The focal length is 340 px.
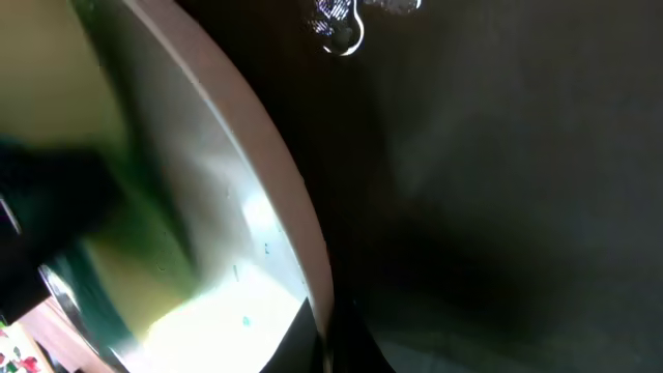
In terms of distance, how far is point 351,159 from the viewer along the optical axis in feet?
0.254

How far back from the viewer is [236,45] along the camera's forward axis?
0.082 metres

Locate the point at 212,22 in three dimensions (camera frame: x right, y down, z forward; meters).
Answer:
(-0.028, -0.040, 0.082)

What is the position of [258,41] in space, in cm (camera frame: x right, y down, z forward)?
(-1.6, -3.3, 7.8)

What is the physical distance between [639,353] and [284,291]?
0.264ft

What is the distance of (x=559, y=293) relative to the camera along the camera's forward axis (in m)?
0.064

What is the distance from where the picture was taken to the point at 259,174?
2.85 inches

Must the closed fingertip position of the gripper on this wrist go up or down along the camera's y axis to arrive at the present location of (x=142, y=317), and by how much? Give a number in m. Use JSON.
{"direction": "down", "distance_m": 0.021}

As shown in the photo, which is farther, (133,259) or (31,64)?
(133,259)

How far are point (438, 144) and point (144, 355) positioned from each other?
152mm

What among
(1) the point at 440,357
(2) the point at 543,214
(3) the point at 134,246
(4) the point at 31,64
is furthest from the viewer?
(3) the point at 134,246

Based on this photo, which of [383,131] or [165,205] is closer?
[383,131]

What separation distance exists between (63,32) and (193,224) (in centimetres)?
7.0

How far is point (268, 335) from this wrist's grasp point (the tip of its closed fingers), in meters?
0.029

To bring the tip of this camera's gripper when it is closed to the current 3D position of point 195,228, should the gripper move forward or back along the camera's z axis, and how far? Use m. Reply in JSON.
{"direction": "forward", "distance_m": 0.020}

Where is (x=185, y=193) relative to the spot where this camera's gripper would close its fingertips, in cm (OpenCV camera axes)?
(-4.6, -3.2, 1.5)

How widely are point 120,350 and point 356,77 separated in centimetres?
15.8

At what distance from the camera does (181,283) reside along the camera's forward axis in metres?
0.130

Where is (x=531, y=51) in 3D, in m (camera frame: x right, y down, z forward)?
(0.032, -0.021, 0.052)

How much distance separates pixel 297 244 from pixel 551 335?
0.182 feet

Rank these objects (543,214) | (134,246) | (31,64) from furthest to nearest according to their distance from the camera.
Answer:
(134,246), (31,64), (543,214)

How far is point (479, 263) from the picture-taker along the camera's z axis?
2.77 inches

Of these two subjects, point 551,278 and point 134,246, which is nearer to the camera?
point 551,278

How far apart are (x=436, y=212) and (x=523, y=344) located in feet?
0.114

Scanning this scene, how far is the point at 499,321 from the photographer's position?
0.240 feet

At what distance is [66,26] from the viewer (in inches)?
3.97

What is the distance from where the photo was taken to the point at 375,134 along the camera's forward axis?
0.072 metres
